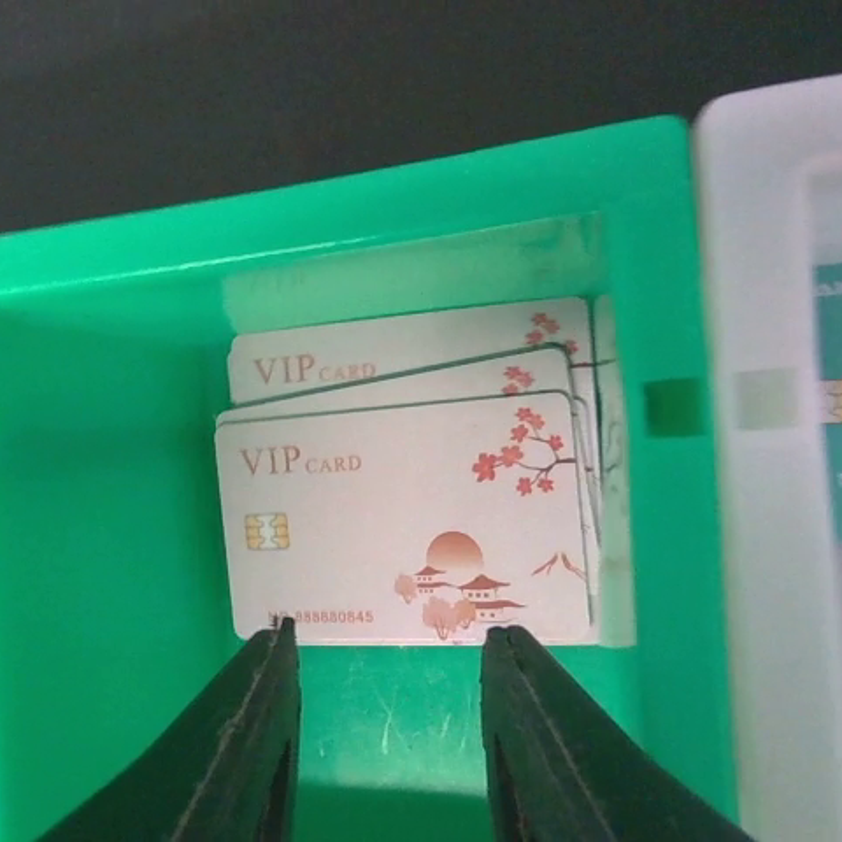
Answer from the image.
sideways offset of the whitish plastic card at (399,525) from fingertips (m): 0.003 right
